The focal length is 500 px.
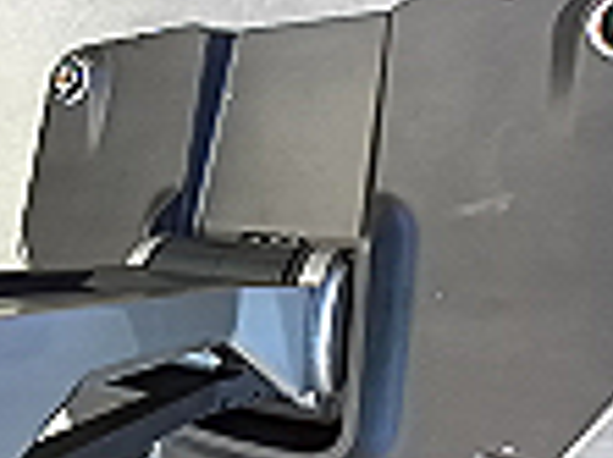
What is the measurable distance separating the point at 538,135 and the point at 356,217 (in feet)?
0.51

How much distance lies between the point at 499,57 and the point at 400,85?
0.08m

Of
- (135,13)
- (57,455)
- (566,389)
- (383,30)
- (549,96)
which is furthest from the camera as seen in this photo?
(135,13)

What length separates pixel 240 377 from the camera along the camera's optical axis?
0.30 metres

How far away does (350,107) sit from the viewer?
0.50 m

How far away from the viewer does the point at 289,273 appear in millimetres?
348

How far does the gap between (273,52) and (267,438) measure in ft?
1.29

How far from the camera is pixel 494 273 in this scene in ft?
1.27

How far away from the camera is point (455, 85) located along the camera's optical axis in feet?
1.39

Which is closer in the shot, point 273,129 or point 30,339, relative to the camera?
point 30,339

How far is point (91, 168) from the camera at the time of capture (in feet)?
1.79

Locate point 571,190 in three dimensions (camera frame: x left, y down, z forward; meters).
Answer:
(-0.190, -0.028, 0.386)

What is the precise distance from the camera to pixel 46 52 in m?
0.94

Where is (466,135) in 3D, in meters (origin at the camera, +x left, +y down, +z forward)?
(-0.125, -0.074, 0.413)

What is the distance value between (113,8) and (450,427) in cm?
88.2

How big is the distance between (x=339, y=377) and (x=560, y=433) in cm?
14.8

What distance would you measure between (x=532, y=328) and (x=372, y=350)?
11.2cm

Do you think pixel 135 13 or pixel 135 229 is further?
pixel 135 13

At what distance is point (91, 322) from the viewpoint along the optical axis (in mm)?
174

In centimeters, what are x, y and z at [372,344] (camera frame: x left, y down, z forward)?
(-4.8, 8.7, 37.8)

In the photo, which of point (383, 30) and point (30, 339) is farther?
point (383, 30)

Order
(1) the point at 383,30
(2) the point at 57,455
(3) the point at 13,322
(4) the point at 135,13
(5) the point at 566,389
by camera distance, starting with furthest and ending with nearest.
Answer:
(4) the point at 135,13 > (1) the point at 383,30 > (5) the point at 566,389 > (2) the point at 57,455 > (3) the point at 13,322

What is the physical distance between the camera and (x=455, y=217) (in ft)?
1.32
